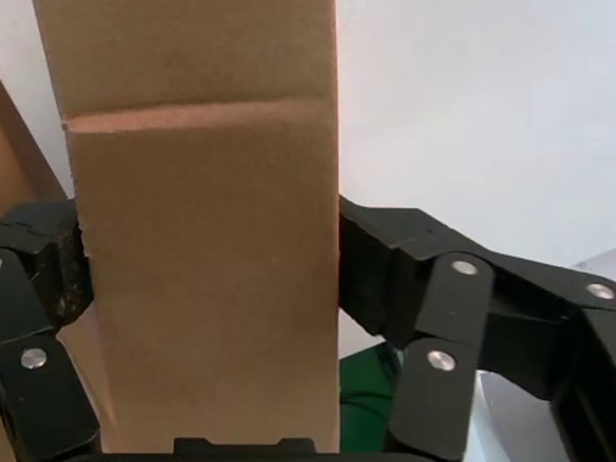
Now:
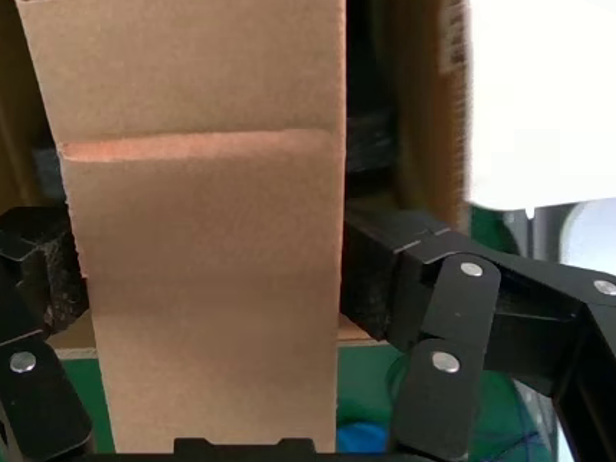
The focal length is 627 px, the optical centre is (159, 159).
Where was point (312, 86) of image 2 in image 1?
moved
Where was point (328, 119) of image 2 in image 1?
moved
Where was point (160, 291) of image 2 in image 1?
moved
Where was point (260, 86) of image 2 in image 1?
moved
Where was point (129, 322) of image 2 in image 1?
moved
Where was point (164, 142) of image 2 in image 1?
moved
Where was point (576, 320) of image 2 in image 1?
on the gripper
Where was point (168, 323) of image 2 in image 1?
moved
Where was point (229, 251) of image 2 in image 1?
moved
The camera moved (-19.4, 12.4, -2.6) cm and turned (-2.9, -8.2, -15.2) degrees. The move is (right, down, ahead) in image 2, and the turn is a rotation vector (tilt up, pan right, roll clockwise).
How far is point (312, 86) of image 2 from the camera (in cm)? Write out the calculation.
In image 1: it moved, so can't triangulate
Depth by eye ≈ 11.0 cm
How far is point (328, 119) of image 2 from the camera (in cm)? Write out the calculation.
In image 1: it moved, so can't triangulate
Depth by eye ≈ 11.3 cm
